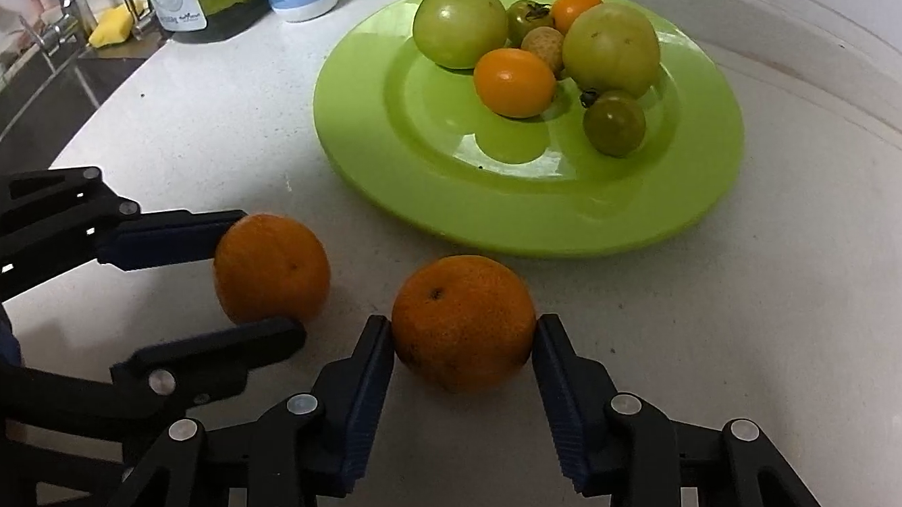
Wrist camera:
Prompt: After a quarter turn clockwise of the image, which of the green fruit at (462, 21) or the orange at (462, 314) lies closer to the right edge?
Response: the green fruit

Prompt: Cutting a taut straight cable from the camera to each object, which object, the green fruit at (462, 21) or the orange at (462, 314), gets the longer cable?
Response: the green fruit

